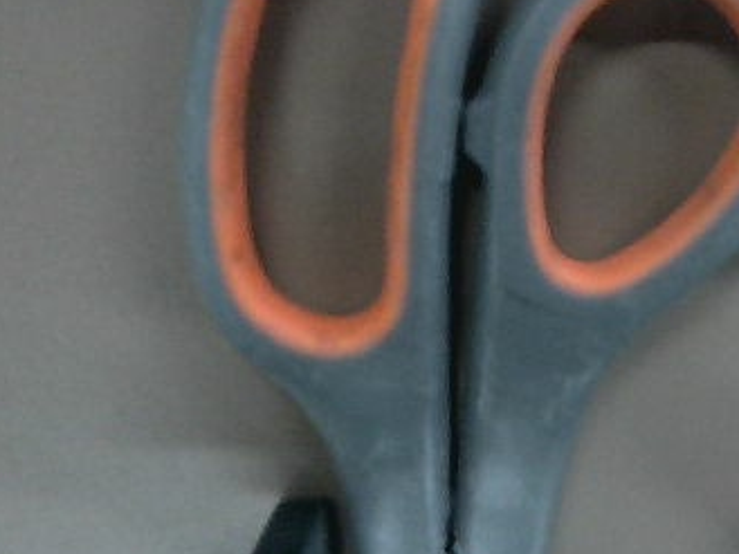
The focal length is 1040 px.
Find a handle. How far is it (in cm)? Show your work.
Position in the image: (367, 373)
Edges: (186, 187), (448, 210)
Size in the image = √((448 - 186)² + (210 - 187)²) = 263 px
True size ≈ 3.5 cm
Distance from the camera = focal length × true size / size in the image = 1040 × 3.5 / 263 = 13.8 cm
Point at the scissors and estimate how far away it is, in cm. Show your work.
Position in the image: (452, 537)
Edges: (186, 101), (626, 346)
Size in the image = √((626 - 186)² + (346 - 101)²) = 504 px
True size ≈ 6.7 cm
Distance from the camera = focal length × true size / size in the image = 1040 × 6.7 / 504 = 13.8 cm
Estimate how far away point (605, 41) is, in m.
0.139
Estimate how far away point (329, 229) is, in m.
0.140
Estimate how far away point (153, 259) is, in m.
0.140
